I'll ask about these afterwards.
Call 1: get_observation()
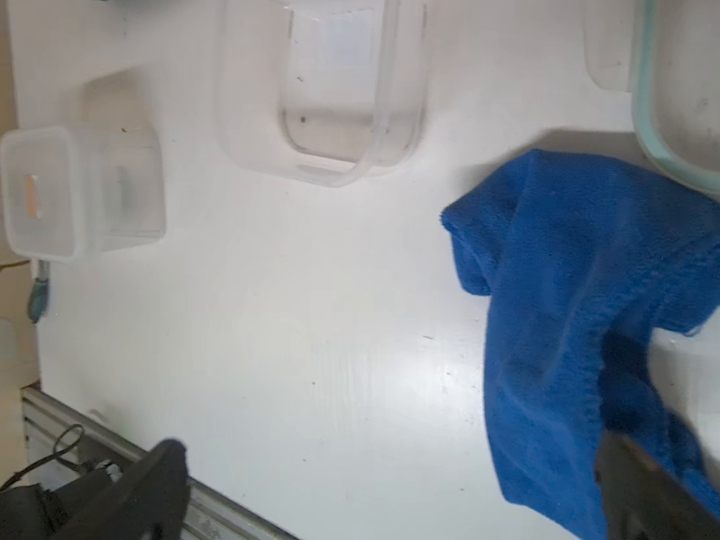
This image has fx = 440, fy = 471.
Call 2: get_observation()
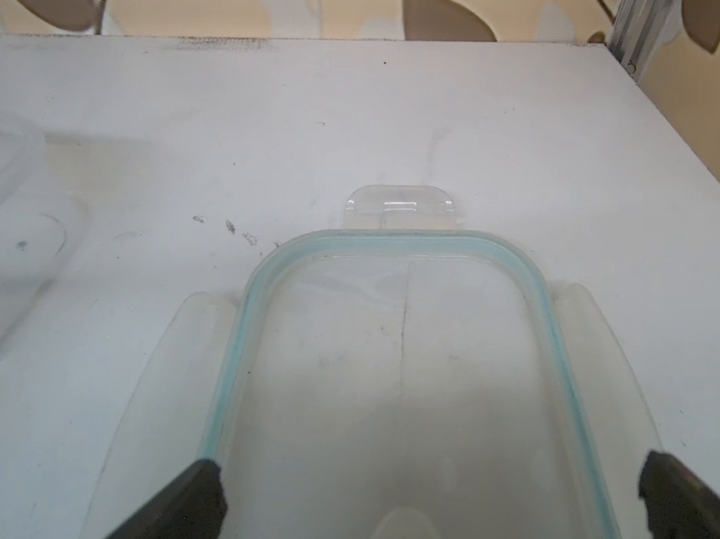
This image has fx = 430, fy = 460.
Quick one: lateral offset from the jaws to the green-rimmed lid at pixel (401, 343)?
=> Maybe 1.3 cm left.
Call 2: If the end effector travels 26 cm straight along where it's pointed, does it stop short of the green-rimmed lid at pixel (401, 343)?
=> No.
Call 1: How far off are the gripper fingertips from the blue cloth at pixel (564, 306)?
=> The gap is 12.8 cm.
